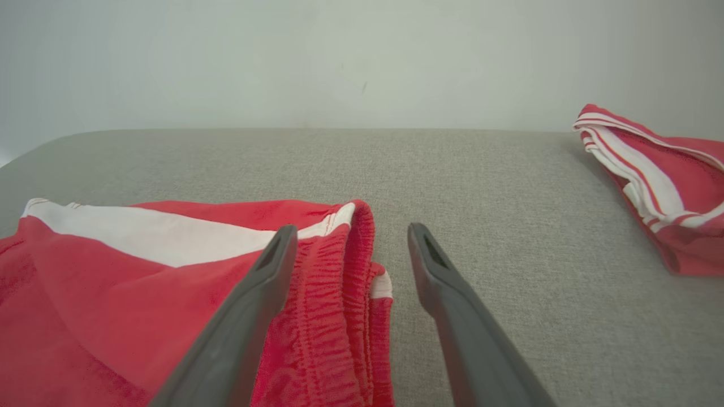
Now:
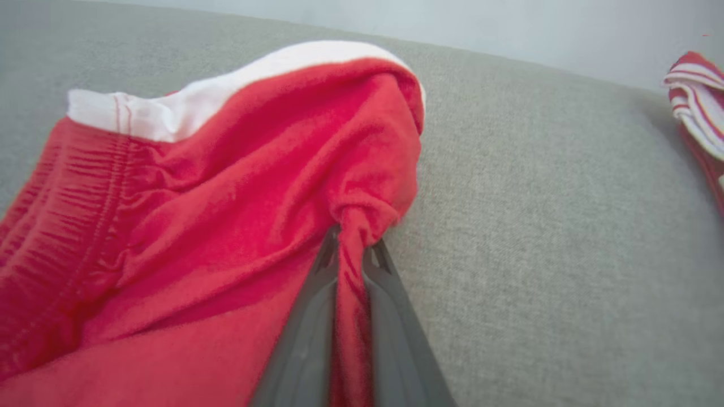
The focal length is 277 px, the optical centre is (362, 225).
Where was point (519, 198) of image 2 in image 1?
[470, 227]
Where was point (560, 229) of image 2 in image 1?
[502, 244]
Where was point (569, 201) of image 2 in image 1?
[508, 224]
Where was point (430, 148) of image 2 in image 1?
[404, 203]
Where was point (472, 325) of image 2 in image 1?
hidden
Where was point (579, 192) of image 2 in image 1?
[515, 217]
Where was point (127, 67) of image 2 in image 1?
[186, 177]
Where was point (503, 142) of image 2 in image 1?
[456, 191]
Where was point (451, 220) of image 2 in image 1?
hidden
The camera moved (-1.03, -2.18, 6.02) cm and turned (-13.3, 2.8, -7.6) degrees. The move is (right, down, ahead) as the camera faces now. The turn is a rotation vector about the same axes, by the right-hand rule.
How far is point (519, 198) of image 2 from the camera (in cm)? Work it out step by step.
In image 1: (470, 227)
Lens distortion: small
Without the rotation = (470, 227) rotated by (13.3, -2.8, 7.6) degrees = (460, 176)
Shift in x = 460 - 519 = -59 px
Pixels from centre = 460 - 362 = 98 px
Depth = (focal length * move right - pixels from centre * move ahead) / shift = (277 * (-1.03) - 98 * 6.02) / (-59) = (-285.31 - 589.96) / (-59) = -875.27 / (-59) = 14.8 cm
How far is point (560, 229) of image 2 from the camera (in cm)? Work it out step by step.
In image 1: (502, 244)
Lens distortion: small
Without the rotation = (502, 244) rotated by (13.3, -2.8, 7.6) degrees = (486, 197)
Shift in x = 486 - 560 = -74 px
Pixels from centre = 486 - 362 = 124 px
Depth = (focal length * move right - pixels from centre * move ahead) / shift = (277 * (-1.03) - 124 * 6.02) / (-74) = (-285.31 - 746.48) / (-74) = -1031.79 / (-74) = 13.9 cm
